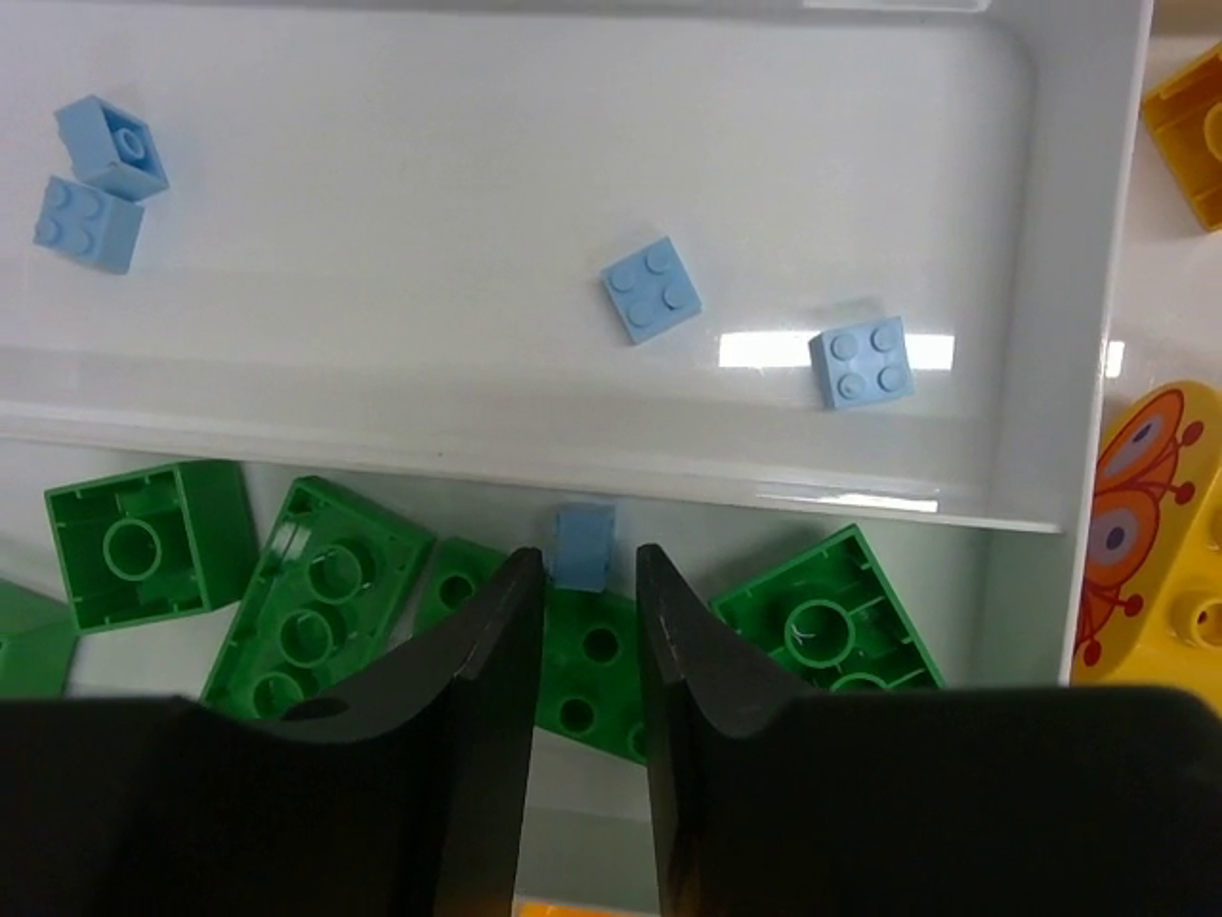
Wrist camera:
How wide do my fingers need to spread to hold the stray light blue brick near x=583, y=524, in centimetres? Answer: 1.1
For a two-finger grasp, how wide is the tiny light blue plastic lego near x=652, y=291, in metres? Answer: 0.016
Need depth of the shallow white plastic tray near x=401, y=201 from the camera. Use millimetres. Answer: 168
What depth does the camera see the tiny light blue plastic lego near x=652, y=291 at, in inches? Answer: 6.1
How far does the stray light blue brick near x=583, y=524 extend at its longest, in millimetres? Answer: 17
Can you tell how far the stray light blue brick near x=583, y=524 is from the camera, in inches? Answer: 6.1
